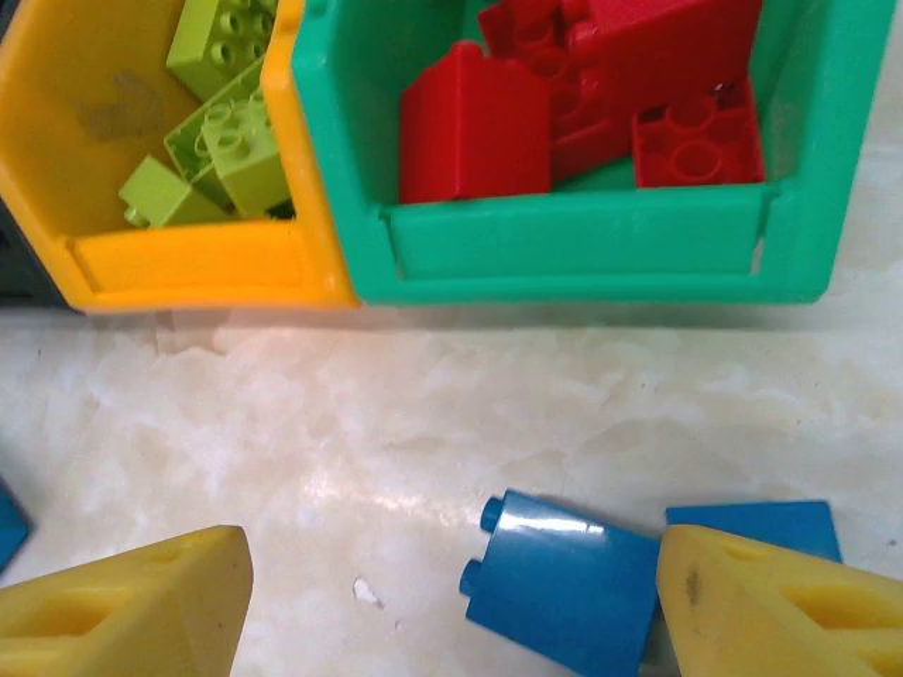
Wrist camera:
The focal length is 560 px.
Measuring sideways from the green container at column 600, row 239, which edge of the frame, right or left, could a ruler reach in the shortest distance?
right
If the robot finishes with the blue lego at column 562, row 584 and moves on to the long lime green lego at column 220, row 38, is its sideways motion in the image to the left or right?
left
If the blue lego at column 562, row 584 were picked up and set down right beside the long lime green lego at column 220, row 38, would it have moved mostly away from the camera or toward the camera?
away from the camera
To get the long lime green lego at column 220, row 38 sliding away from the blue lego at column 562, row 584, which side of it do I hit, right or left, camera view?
right
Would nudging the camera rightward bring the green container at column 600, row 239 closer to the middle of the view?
yes
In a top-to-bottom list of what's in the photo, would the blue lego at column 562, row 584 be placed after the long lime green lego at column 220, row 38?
yes
